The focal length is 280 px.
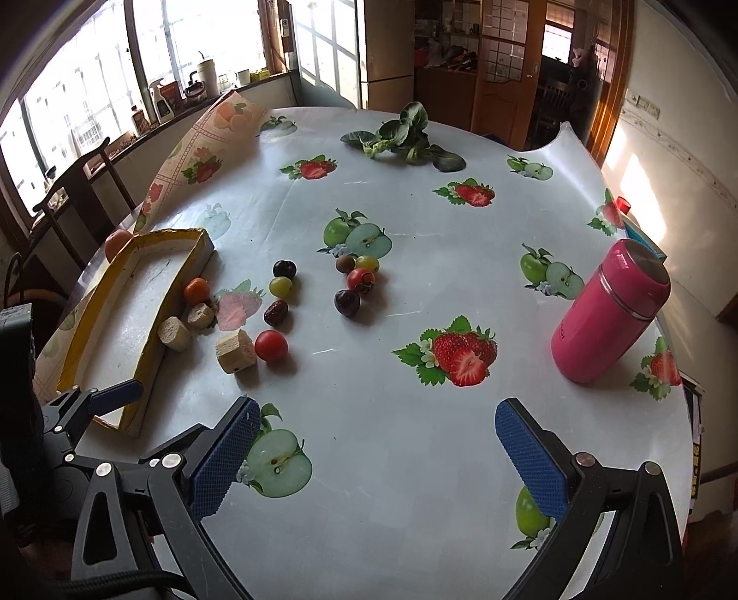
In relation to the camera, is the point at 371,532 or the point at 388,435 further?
the point at 388,435

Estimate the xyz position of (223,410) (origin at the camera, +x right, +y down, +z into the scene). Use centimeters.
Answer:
(-14.3, 8.7, 23.0)

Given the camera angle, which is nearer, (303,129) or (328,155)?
(328,155)

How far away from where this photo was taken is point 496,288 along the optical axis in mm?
295

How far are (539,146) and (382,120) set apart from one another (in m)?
2.69

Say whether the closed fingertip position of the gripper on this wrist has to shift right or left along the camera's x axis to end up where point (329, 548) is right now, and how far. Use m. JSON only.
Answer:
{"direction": "left", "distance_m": 0.036}

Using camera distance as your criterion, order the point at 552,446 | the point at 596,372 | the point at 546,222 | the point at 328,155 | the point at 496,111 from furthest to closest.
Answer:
the point at 496,111 → the point at 328,155 → the point at 546,222 → the point at 596,372 → the point at 552,446

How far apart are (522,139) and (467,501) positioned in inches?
98.58

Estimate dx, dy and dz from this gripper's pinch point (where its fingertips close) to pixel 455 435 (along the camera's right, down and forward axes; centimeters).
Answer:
(6.2, 5.8, 7.7)

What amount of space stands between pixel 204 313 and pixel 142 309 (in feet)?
0.46

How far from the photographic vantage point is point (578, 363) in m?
0.20

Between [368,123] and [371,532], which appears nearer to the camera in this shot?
[371,532]

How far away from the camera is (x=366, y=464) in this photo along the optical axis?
199 mm

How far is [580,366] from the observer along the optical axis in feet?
0.67

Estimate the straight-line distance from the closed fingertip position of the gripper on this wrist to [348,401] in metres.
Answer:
0.11

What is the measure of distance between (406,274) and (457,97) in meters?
1.98

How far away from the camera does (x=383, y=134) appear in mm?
427

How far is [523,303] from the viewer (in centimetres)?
28.2

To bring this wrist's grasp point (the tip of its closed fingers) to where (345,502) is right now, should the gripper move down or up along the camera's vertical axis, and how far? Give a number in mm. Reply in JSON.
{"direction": "down", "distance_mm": 102}

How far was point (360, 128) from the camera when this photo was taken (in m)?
0.46

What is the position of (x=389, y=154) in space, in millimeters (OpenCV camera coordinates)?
(23, -282, 436)

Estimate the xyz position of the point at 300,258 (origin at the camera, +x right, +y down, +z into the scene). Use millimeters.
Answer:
(-94, -74, 340)

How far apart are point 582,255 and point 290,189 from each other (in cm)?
44.0

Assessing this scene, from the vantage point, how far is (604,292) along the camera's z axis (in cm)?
16.3

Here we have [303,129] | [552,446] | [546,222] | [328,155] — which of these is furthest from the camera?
[303,129]

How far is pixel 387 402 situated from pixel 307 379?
7.5 centimetres

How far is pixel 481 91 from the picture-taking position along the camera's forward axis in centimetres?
146.7
